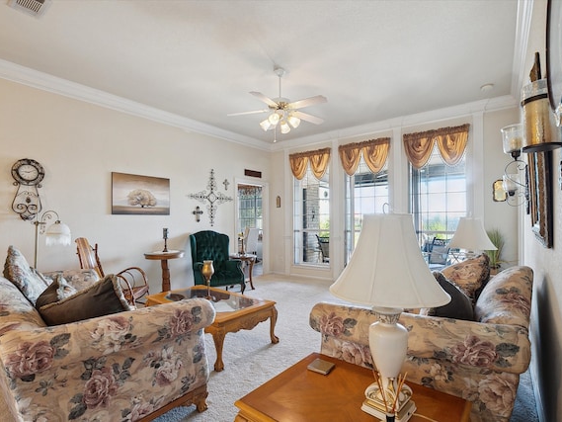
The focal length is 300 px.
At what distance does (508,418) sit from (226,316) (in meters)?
1.91

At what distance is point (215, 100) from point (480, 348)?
4.15m

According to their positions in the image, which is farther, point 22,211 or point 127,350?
point 22,211

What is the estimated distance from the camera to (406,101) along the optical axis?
4531 mm

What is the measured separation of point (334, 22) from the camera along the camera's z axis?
2.67 metres

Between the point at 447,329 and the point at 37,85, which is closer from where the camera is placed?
the point at 447,329

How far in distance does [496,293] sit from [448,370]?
0.61m

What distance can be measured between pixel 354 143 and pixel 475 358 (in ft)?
16.0

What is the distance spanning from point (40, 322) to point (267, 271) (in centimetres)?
542

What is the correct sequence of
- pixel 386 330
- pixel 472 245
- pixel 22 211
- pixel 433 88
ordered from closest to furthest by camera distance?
pixel 386 330
pixel 472 245
pixel 22 211
pixel 433 88

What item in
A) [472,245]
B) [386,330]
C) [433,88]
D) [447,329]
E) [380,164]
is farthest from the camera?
[380,164]

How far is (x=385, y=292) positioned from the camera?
972 millimetres

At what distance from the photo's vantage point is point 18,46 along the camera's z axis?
2979 mm

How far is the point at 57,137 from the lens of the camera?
3.69 meters

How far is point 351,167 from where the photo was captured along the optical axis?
5.78 m

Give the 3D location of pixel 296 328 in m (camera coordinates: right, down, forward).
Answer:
(0.18, 1.33, 3.44)

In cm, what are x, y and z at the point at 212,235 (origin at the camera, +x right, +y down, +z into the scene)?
(-119, 43, 524)

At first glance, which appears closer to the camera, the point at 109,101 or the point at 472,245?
the point at 472,245

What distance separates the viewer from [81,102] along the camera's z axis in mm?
3900

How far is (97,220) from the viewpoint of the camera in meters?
4.01

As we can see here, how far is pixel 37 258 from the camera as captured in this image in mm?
3472

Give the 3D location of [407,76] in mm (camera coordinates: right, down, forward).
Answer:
(1534, -1634, 3721)

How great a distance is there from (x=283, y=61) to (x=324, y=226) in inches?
145
